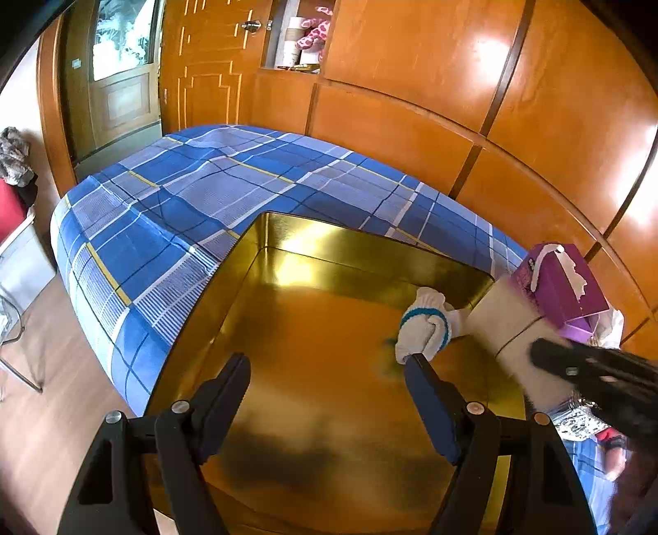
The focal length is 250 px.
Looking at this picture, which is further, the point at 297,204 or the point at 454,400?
the point at 297,204

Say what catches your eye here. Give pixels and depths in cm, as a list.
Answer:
- blue plaid sheet (185,197): 32.2 cm
- tray (263,263): 26.9 cm
- blue-banded cuff (425,324): 19.3 cm

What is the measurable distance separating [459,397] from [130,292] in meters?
0.294

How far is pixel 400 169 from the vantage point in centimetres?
51.5

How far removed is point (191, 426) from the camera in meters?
0.062

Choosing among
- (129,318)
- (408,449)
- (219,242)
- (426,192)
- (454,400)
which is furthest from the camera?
(426,192)

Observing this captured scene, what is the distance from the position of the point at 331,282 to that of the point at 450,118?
1.411 feet

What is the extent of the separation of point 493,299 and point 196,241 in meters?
0.324

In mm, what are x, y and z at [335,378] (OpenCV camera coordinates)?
(7, 77, 205)

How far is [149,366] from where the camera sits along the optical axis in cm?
17.9

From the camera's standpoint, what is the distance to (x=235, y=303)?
232mm

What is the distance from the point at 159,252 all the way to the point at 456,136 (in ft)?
1.824

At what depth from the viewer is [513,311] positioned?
0.183m

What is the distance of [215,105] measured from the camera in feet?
3.272

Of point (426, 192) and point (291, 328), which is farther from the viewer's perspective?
point (426, 192)

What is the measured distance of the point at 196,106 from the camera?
103.3 centimetres

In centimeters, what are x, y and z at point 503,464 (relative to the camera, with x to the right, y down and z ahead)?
(17.2, 17.2, 15.5)

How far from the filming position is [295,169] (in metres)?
0.421
